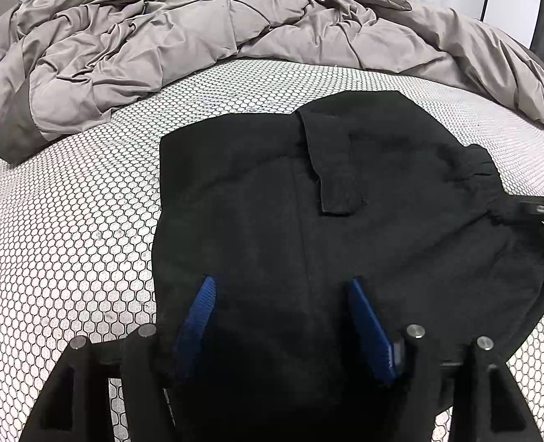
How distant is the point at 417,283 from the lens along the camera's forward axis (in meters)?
0.136

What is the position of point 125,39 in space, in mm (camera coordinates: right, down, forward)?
(-301, -364, 357)

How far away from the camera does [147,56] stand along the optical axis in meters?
0.335

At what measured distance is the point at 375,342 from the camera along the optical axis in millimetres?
75

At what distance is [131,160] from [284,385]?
0.253 m

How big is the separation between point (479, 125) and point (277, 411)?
51.8 cm

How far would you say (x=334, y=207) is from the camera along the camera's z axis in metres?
0.161

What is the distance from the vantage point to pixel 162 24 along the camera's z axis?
1.179ft

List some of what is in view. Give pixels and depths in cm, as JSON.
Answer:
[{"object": "gathered waistband", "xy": [483, 170], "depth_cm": 19.7}, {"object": "white honeycomb-patterned mattress", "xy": [61, 244], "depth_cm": 17.0}, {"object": "crumpled grey duvet", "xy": [206, 37], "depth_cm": 37.1}]

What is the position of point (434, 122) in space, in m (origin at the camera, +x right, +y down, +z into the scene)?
(0.193, -0.118, 0.246)

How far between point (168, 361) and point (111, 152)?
279mm

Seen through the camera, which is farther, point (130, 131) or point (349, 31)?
point (349, 31)

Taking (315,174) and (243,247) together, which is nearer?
(243,247)

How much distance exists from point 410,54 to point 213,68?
417mm

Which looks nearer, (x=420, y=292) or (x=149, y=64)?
(x=420, y=292)

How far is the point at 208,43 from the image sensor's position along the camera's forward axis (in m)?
0.377

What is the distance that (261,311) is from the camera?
0.403ft

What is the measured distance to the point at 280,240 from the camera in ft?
0.479
